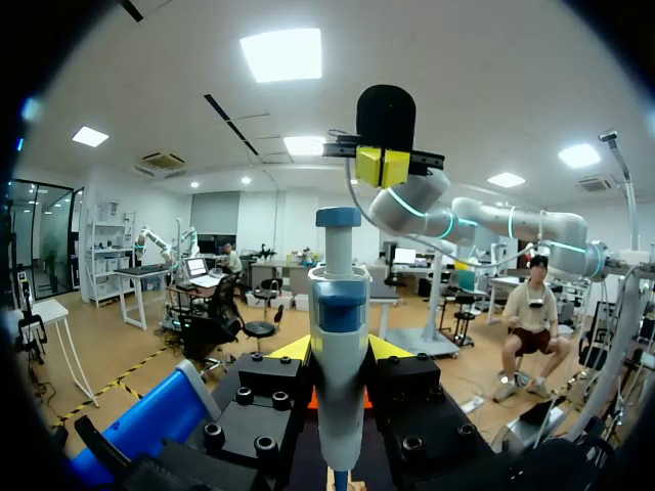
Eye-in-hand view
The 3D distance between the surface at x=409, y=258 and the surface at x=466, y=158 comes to 3.04 metres.
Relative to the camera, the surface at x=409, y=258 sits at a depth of 5.31 metres.
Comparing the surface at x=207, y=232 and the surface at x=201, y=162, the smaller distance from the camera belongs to the surface at x=201, y=162.
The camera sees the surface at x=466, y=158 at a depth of 2.72 metres.
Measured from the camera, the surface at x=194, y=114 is 1.65 metres away.
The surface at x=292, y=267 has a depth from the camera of 3.86 metres.
